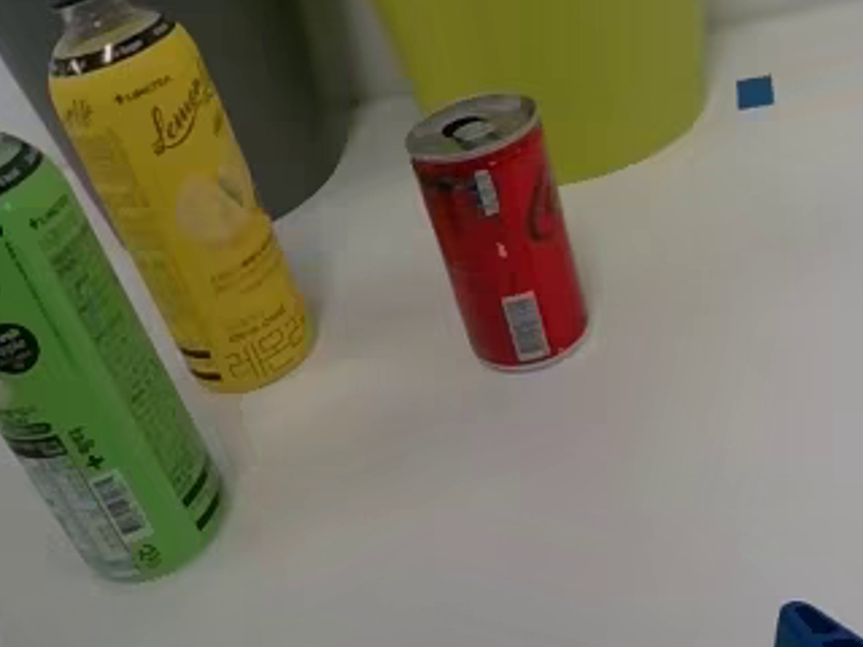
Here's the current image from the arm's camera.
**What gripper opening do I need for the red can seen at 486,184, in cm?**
The red can seen at 486,184 has a width of 4.9 cm.

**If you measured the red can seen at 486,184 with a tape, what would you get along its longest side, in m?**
The longest side of the red can seen at 486,184 is approximately 0.113 m.

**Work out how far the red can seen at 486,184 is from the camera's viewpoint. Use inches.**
From the viewpoint of this photo, the red can seen at 486,184 is 15.5 in away.

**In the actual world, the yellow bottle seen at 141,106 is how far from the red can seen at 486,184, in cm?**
In the real scene, the yellow bottle seen at 141,106 and the red can seen at 486,184 are separated by 14.0 cm, point to point.

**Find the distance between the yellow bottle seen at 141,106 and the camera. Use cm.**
The depth of the yellow bottle seen at 141,106 is 41.8 cm.

